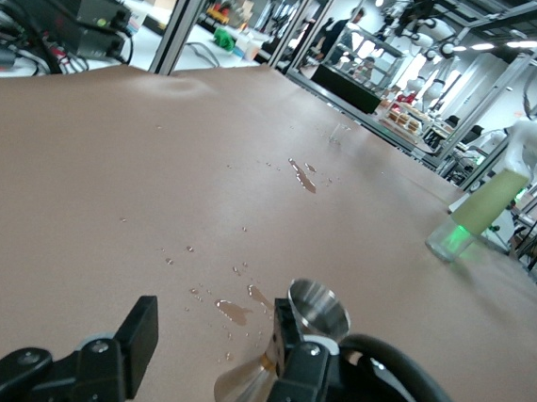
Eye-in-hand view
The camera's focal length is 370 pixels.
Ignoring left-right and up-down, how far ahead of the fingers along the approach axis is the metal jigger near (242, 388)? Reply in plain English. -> The approach-axis offset between the TCP and the metal jigger near (242, 388) is 12.6 cm.
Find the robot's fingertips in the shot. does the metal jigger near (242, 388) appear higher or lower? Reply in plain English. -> The metal jigger near (242, 388) is lower in the shot.
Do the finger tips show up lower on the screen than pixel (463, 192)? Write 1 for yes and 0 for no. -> 1.
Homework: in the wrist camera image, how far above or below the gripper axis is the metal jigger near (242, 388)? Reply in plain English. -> The TCP, moving up or down in the tool frame to center on the metal jigger near (242, 388), needs to go 11.3 cm down.
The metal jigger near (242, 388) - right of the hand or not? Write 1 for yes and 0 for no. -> 1
